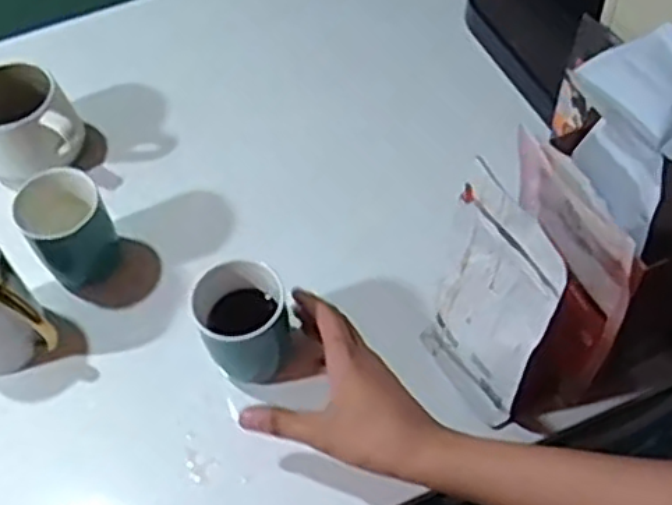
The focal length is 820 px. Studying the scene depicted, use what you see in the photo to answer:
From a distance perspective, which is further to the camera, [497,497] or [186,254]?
[186,254]

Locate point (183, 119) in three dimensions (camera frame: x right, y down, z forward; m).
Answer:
(-0.187, -0.163, 1.012)

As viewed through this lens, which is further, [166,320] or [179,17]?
[179,17]

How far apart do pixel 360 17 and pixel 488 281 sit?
21.28 inches

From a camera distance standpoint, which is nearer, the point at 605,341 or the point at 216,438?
the point at 605,341

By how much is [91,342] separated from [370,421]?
25.4cm

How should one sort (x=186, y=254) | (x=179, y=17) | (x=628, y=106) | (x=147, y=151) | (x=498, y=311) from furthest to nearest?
(x=179, y=17), (x=147, y=151), (x=186, y=254), (x=498, y=311), (x=628, y=106)

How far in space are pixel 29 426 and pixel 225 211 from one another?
231mm

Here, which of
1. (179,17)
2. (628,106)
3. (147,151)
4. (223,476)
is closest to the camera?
(628,106)

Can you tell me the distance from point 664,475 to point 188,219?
1.367 feet

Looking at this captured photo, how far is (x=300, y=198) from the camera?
1.057 meters

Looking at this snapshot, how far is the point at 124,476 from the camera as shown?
0.601m

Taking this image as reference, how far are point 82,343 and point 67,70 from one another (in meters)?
0.425

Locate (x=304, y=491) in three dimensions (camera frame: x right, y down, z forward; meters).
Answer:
(-0.022, 0.166, 0.567)

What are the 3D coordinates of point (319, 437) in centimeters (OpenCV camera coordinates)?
(-1.0, 11.5, 51.2)

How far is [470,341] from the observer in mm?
567

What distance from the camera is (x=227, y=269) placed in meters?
0.588

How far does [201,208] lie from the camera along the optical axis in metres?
0.695

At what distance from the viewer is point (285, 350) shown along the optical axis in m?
0.618

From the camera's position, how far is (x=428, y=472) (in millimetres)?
492

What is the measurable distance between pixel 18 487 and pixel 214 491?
0.145 meters

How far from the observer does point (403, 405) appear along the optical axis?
20.71 inches

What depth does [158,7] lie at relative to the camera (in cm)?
94.0
